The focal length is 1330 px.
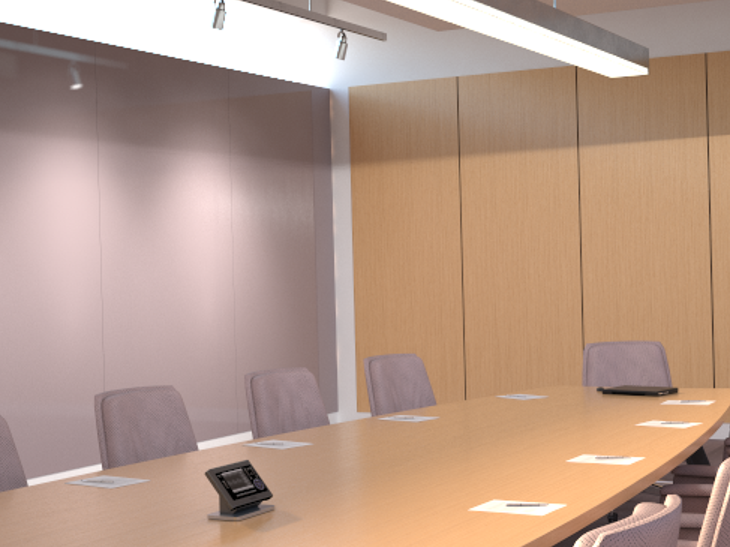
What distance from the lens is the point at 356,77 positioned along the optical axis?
38.9 ft

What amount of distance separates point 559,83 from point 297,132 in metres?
2.30

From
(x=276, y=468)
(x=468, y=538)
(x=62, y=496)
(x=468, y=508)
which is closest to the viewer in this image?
(x=468, y=538)

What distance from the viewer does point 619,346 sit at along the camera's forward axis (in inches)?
304

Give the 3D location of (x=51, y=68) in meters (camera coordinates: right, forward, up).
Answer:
(-2.06, 8.94, 1.36)

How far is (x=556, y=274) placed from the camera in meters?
10.9

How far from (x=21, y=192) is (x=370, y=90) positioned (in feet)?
13.1

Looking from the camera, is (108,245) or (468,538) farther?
(108,245)

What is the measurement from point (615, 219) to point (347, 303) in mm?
2633

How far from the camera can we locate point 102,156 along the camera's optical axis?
9361 millimetres

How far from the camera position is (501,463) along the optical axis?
4528mm

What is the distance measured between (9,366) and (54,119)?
5.47 ft

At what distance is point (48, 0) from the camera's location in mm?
9407

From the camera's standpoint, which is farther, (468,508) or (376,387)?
(376,387)

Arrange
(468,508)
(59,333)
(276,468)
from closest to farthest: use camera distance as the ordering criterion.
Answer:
1. (468,508)
2. (276,468)
3. (59,333)

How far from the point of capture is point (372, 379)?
6982 millimetres

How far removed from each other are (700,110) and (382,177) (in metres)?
2.90

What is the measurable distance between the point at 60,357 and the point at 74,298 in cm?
41

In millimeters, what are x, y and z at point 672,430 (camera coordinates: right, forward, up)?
(1222, 5224, -626)

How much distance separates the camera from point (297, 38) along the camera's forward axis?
12172 millimetres

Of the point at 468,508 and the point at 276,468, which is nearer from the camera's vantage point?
the point at 468,508

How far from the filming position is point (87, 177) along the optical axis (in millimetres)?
9224

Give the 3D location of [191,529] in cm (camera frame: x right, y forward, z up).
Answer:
(-46, 357, -68)
